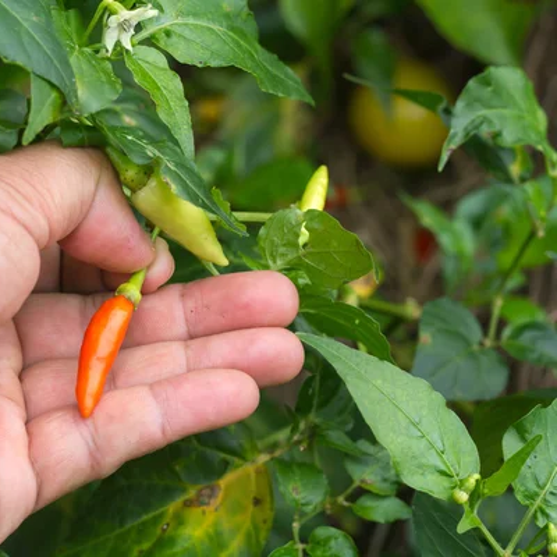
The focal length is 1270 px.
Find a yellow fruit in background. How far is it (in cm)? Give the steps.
Pixel: (403, 120)
Endpoints: (385, 162), (421, 61)
Size in pixels = √((421 − 385)² + (162 − 61)²) = 107 px
Actual size ≈ 4.9 cm
Distance = focal length × actual size ÷ size in pixels = 1270 × 4.9 ÷ 107 = 58.2 cm
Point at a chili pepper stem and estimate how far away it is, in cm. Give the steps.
Pixel: (135, 280)
Endpoints: (128, 298), (158, 227)
Size in pixels = √((158 − 128)² + (298 − 227)²) = 77 px
Actual size ≈ 2.1 cm
Distance = focal length × actual size ÷ size in pixels = 1270 × 2.1 ÷ 77 = 34.6 cm
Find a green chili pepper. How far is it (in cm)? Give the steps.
Pixel: (169, 209)
Endpoints: (105, 149), (226, 265)
Size in pixels = √((226 − 105)² + (265 − 149)²) = 168 px
Actual size ≈ 4.5 cm
Distance = focal length × actual size ÷ size in pixels = 1270 × 4.5 ÷ 168 = 34.0 cm
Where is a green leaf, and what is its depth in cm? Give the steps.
Pixel: (180, 501)
Endpoints: (60, 546), (269, 479)
Size in pixels = √((269 − 60)² + (546 − 479)²) = 219 px
Actual size ≈ 6.4 cm
Distance = focal length × actual size ÷ size in pixels = 1270 × 6.4 ÷ 219 = 37.1 cm
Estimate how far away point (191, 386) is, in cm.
33.6
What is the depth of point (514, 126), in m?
0.377
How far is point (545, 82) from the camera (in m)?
0.585
